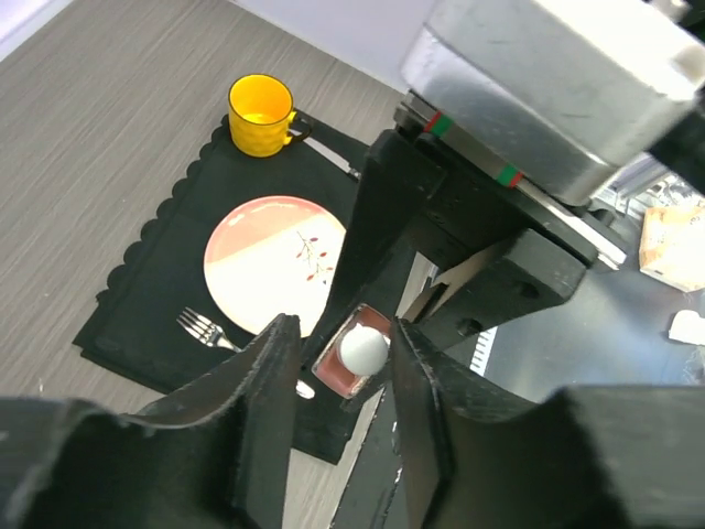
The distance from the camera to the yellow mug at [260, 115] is 64 centimetres.
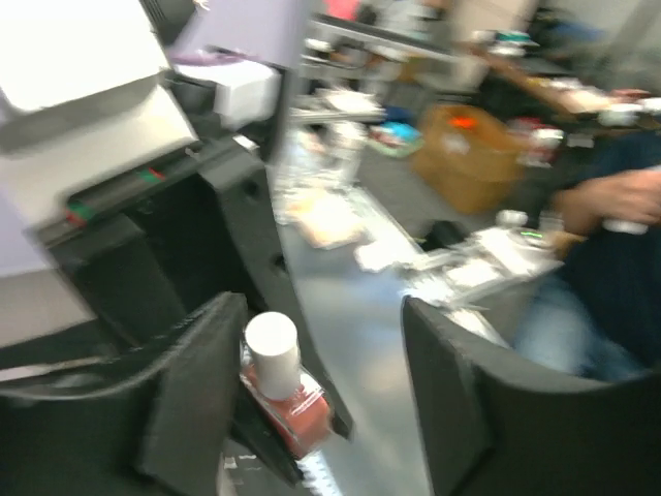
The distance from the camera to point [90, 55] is 9 centimetres.
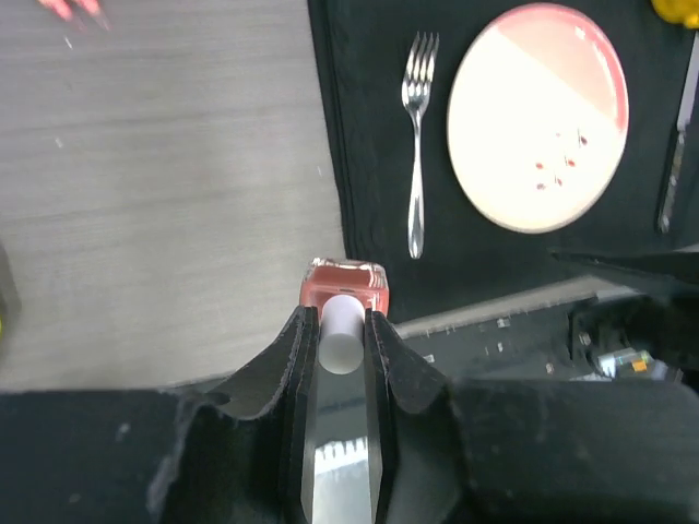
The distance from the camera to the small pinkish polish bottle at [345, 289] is 17 centimetres.
